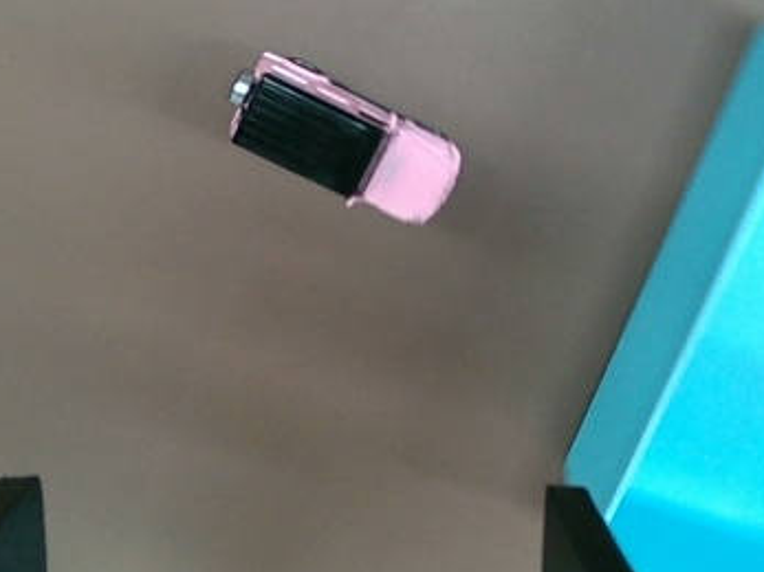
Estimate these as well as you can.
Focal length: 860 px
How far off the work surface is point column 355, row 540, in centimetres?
Around 0.0 centimeters

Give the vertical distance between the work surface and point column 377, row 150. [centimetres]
Around 5.9 centimeters

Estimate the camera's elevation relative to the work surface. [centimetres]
Around 48.8 centimeters

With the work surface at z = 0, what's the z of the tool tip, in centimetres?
Around 34.5 centimeters

